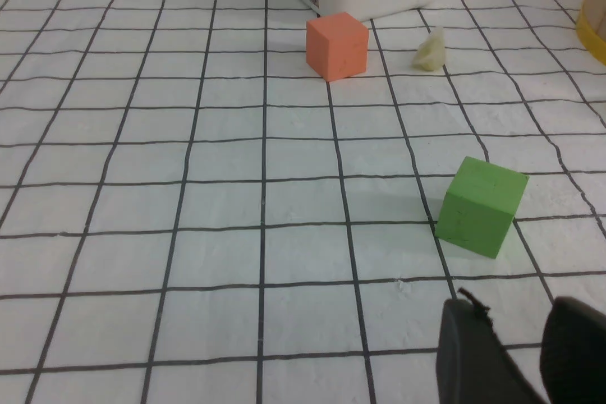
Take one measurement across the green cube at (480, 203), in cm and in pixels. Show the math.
Real size ≈ 5.2 cm
Edges: (464, 248), (495, 164)
Size in pixels = √((495 − 464)² + (248 − 164)²) = 90 px
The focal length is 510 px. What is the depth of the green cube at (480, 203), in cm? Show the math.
Distance from the camera = focal length × real size / size in pixels = 510 × 5.2 / 90 = 29.5 cm
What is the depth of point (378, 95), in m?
0.428
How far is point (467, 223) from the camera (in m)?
0.288
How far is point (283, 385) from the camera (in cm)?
23.8
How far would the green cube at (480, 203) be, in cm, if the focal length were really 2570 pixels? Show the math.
Distance from the camera = focal length × real size / size in pixels = 2570 × 5.2 / 90 = 148.5 cm
